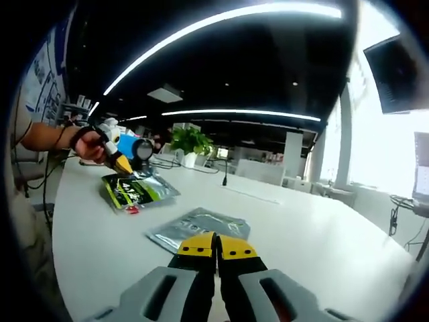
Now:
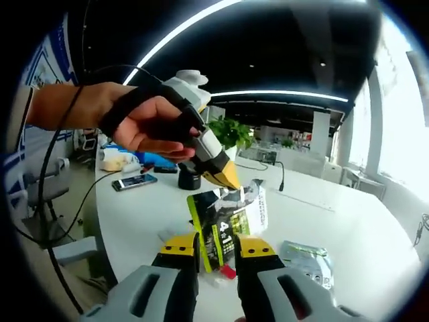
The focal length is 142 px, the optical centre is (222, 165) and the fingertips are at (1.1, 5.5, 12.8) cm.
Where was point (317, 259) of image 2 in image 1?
[229, 225]
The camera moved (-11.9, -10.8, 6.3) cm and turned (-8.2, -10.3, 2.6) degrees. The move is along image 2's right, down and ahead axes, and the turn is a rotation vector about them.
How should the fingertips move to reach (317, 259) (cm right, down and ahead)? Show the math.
In image 1: (229, 225)
Lens distortion: too large to triangulate
Depth by eye ≈ 17.5 cm
Right of the camera ≈ 17.7 cm
Down from the camera ≈ 17.7 cm
Offset = (right, down, depth) − fingertips = (17.7, 17.7, 17.5) − (1.1, 5.5, 12.8) = (16.6, 12.2, 4.7) cm
If I closed now, would that point be between the fingertips? no
